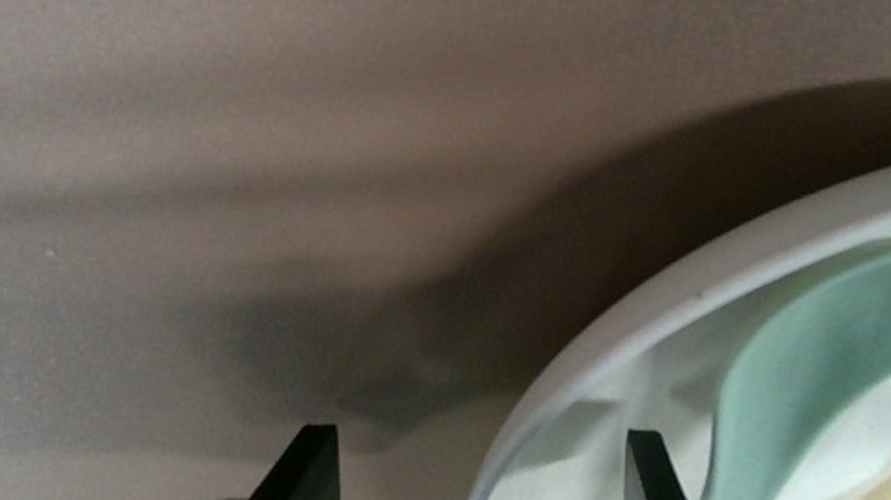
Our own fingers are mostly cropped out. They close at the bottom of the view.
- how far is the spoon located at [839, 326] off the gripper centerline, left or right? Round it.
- Right 7 cm
